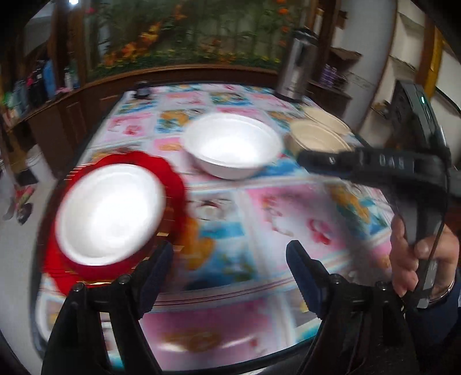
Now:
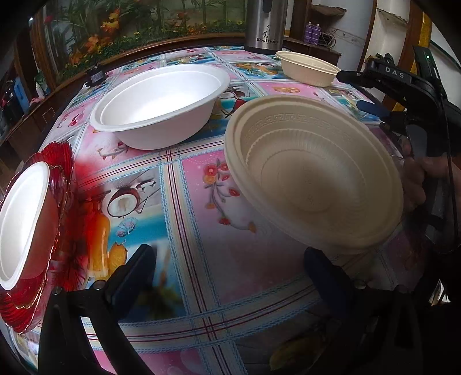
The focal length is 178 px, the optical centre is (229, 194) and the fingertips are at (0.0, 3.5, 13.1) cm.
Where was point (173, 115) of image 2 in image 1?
[249, 166]
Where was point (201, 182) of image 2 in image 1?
[262, 206]
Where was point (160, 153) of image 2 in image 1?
[230, 182]
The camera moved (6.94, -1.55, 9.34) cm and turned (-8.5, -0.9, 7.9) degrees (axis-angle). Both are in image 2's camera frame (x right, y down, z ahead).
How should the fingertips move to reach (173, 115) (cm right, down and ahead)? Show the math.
In image 1: (249, 166)
Lens distortion: too large to triangulate
Estimated depth ≈ 11.1 cm
Right of the camera ≈ -4.0 cm
Down from the camera ≈ -5.5 cm
Offset = (right, down, depth) − fingertips = (-4.0, -5.5, 11.1) − (0.0, 3.5, 13.1) = (-4.0, -9.0, -2.0) cm
Between the fingers? no
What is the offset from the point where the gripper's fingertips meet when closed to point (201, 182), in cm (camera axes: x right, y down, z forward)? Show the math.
In image 1: (262, 206)
Lens distortion: small
With the camera's turn undone = (262, 206) rotated by (8.5, 0.9, -7.9) degrees = (265, 175)
Parallax in x = 265 − 201 = 64 px
Pixels from centre = 265 − 229 = 36 px
Depth = (focal length × move right − pixels from centre × move ahead) ÷ parallax = (178 × 6.94 − 36 × 9.34) ÷ 64 = (1235.32 − 336.24) ÷ 64 = 899.08 ÷ 64 = 14.0 cm
Right of the camera = (x − centre x) × depth ÷ focal length = (201 − 229) × 14.0 ÷ 178 = -2.2 cm
Down from the camera = (y − centre y) × depth ÷ focal length = (182 − 194) × 14.0 ÷ 178 = -0.9 cm
Offset = (right, down, depth) − fingertips = (-2.2, -0.9, 14.0) − (0.0, 3.5, 13.1) = (-2.2, -4.4, 0.9) cm
Between the fingers? no
